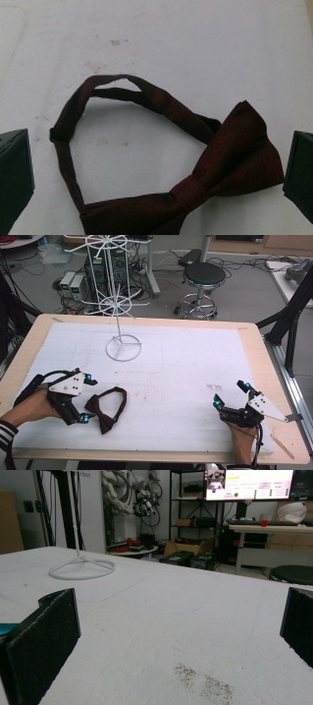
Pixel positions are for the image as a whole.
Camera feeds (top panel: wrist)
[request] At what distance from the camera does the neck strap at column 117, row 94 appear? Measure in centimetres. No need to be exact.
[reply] 20 centimetres.
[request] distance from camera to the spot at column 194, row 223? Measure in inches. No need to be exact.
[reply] 6 inches.
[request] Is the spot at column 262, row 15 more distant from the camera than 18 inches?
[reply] No.
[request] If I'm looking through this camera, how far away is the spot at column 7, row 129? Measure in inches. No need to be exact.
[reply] 8 inches.
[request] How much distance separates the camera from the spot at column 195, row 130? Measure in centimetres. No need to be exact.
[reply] 18 centimetres.
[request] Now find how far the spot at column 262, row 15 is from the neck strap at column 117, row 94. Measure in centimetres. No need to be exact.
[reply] 15 centimetres.
